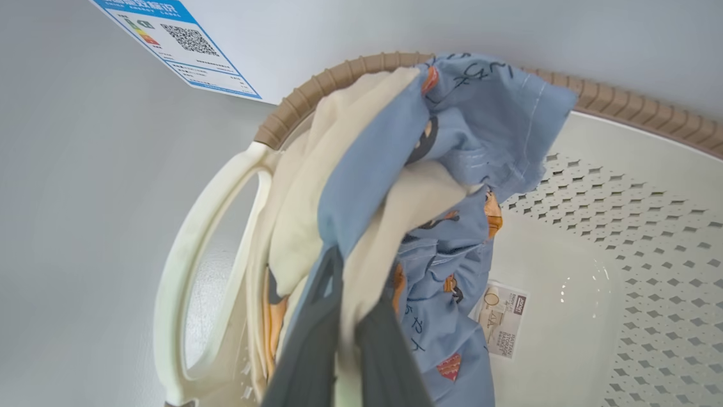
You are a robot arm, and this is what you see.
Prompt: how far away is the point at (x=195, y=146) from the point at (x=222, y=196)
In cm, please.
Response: Roughly 19.3cm in a straight line.

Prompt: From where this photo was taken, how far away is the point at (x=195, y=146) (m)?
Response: Roughly 0.283m.

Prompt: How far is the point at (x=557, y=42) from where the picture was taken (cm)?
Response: That's 11.8cm.

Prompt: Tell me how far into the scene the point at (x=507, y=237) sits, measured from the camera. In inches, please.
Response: I'd estimate 10.2in.

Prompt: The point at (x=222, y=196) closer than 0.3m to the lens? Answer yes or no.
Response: yes

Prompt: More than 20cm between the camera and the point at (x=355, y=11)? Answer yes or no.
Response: no

